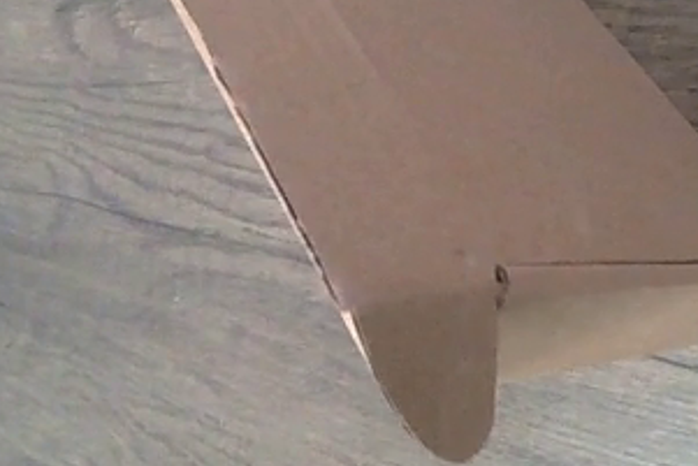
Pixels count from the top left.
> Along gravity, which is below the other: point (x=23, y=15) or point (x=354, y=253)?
point (x=23, y=15)
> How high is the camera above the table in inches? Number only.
9.6
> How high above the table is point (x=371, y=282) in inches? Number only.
6.1
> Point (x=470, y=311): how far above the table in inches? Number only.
5.4
